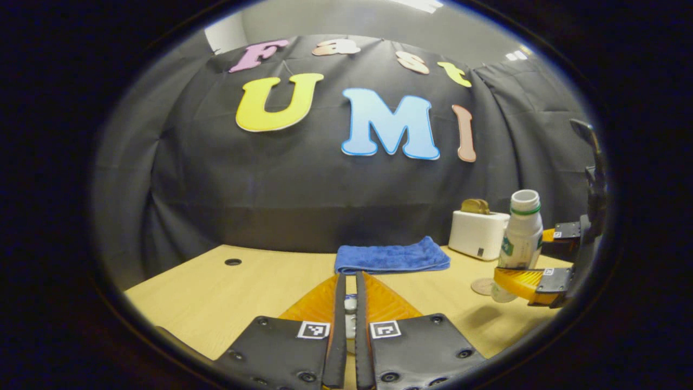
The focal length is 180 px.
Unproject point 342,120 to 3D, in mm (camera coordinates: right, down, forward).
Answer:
(-15, -328, 585)

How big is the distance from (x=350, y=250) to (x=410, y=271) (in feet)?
0.712

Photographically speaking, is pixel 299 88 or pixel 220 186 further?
pixel 299 88

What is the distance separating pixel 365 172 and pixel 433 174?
0.276 meters

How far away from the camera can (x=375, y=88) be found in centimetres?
59.9

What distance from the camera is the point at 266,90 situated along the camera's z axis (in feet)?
1.797

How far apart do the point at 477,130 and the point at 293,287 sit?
107.4cm

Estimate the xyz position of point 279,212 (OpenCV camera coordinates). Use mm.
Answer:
(-234, 57, 565)

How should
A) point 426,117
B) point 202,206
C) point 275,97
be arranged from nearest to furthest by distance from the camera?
1. point 202,206
2. point 275,97
3. point 426,117

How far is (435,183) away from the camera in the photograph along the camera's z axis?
613 millimetres

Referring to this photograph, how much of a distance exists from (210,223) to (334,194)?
20.71 inches

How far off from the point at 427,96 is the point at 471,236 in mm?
720

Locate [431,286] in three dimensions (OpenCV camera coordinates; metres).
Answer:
(0.213, 0.252, 0.345)

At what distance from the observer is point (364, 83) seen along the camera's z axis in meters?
0.596

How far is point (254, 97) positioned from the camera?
1.760 ft

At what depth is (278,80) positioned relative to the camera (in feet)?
1.839

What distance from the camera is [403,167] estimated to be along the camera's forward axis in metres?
0.601

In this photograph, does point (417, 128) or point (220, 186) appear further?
point (417, 128)

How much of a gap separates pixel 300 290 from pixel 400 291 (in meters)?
0.236

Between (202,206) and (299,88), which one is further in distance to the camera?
(299,88)

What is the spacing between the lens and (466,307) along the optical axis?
0.219m

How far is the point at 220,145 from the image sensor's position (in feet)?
1.679

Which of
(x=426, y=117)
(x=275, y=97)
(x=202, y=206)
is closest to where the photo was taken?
(x=202, y=206)
